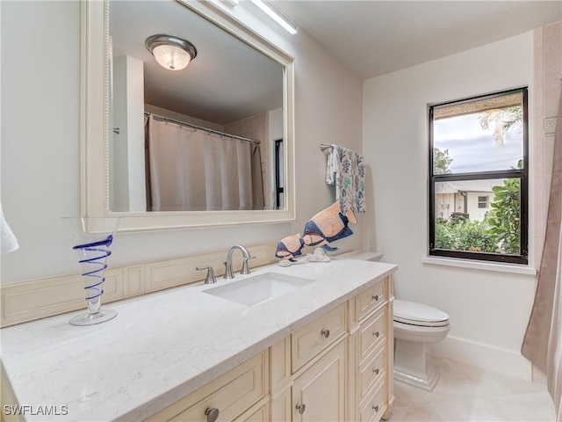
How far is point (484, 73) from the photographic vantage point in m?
2.09

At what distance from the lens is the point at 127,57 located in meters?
1.05

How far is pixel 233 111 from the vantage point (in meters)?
1.44

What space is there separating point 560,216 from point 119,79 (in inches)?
102

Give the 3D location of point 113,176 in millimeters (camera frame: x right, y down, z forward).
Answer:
(-621, -129, 1010)

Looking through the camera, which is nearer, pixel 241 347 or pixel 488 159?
pixel 241 347

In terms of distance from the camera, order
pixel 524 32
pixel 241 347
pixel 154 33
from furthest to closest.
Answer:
pixel 524 32 > pixel 154 33 > pixel 241 347

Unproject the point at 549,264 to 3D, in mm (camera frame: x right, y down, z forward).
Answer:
(1789, 354, 1812)

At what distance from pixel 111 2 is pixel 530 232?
2.73m

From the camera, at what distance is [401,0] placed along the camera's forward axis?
5.30ft

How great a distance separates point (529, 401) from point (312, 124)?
226 cm

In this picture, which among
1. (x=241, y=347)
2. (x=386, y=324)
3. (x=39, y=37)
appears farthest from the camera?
(x=386, y=324)

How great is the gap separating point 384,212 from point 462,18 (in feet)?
4.92

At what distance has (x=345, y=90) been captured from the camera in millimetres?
2396

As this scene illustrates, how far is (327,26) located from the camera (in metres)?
1.87

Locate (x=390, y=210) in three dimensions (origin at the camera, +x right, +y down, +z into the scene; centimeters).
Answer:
(101, 0, 251)

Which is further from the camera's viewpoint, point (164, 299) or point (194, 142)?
point (194, 142)

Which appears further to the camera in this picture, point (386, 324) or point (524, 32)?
point (524, 32)

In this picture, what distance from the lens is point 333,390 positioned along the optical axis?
1.06 m

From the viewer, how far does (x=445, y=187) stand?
2297 millimetres

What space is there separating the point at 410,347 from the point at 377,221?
42.9 inches

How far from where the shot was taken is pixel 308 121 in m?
1.96

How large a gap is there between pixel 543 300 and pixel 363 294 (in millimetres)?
1522
